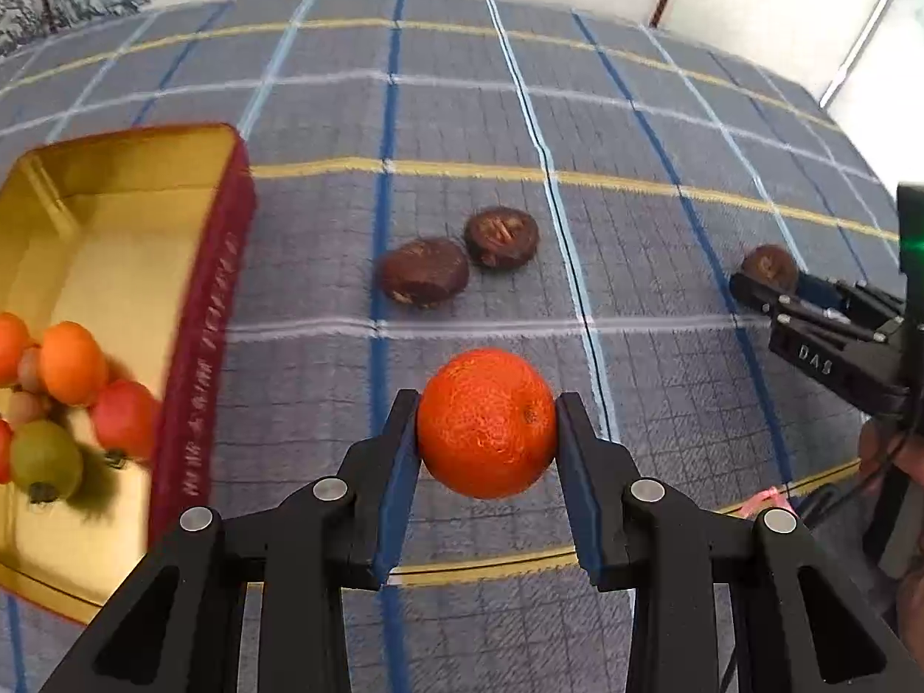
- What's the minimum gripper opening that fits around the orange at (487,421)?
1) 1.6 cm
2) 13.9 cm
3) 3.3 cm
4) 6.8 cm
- 3) 3.3 cm
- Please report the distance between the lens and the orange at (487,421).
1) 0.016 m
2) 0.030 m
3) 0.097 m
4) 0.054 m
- 3) 0.097 m
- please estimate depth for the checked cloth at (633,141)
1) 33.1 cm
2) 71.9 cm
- 1) 33.1 cm
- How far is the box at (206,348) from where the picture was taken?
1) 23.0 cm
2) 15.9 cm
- 2) 15.9 cm
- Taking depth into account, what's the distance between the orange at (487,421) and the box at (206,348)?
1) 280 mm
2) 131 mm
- 2) 131 mm
